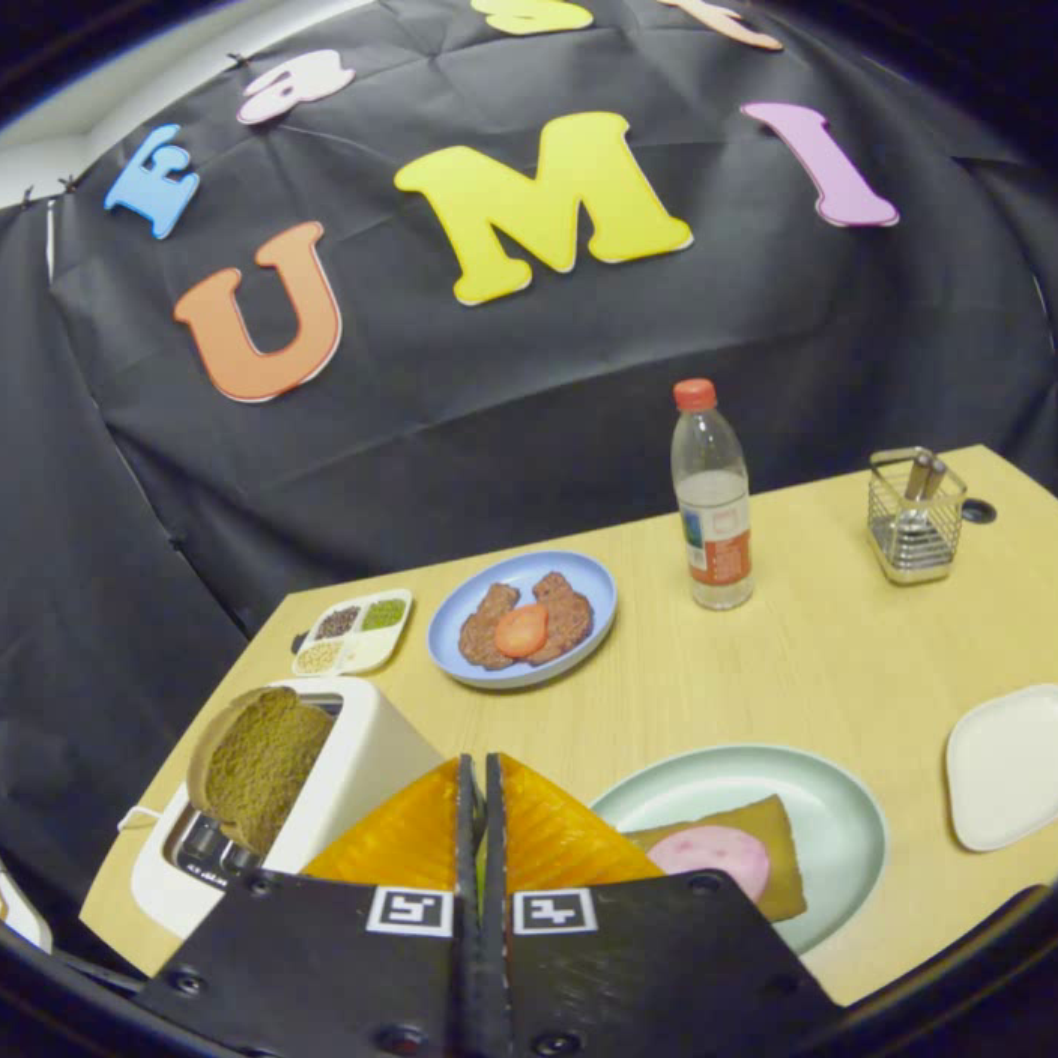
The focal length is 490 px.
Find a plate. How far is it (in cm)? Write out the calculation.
Pixel: (532, 565)
Edge pixels: (432, 652), (614, 591)
Size in the image = sqrt((614 - 432)^2 + (652 - 591)^2) = 192 px
True size ≈ 20.7 cm
Depth = focal length * true size / size in the image = 490 * 20.7 / 192 = 52.8 cm
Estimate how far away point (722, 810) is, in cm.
23.7
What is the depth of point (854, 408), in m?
0.574
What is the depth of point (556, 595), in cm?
51.7
